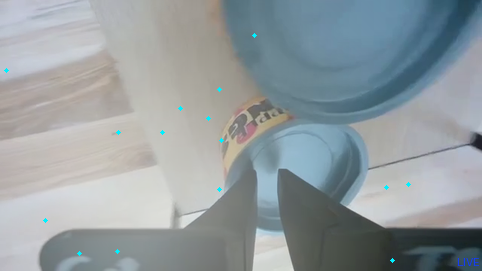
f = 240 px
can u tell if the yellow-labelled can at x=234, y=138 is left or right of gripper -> Easy: left.
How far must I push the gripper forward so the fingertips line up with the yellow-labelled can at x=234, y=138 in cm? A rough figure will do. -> Approx. 1 centimetre.
